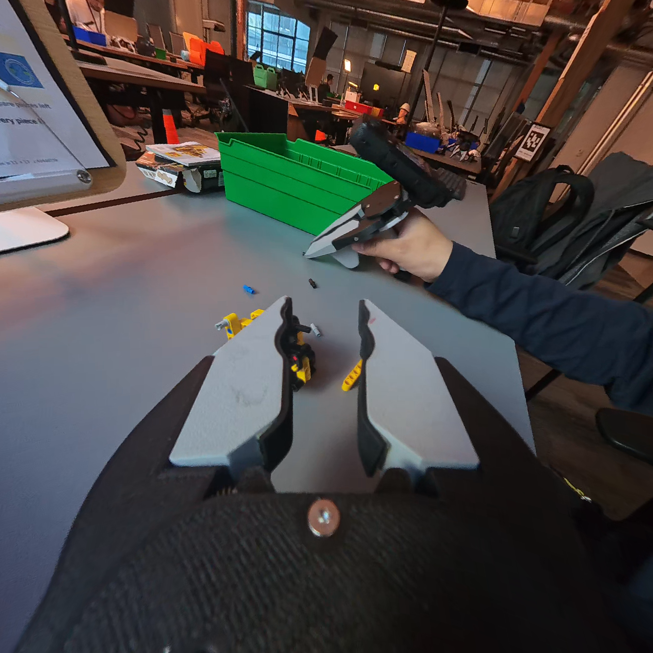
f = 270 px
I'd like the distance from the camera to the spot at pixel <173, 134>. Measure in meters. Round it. The depth is 2.79 m.
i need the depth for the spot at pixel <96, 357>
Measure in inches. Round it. I'd say 8 in.
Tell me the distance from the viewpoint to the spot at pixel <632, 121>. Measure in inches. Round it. It's roughly 185 in from the lens.
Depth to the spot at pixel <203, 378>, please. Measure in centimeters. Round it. Roughly 8 cm from the viewpoint.
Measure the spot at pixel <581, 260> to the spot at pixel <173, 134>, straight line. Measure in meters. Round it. Best guess: 3.51 m.
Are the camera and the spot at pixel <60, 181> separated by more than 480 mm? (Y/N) N
